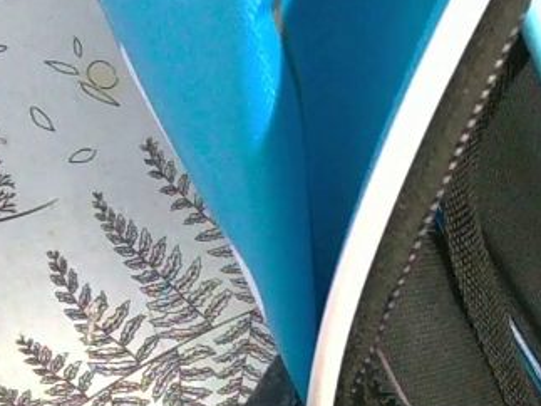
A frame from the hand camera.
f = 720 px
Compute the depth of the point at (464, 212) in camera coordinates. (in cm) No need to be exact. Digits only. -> 20
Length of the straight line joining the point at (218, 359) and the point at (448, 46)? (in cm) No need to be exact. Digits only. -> 14
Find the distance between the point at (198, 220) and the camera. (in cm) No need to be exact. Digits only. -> 19
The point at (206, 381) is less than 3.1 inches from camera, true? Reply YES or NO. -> NO
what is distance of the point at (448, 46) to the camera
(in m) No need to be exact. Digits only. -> 0.07
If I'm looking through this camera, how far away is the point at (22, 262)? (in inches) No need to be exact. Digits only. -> 7
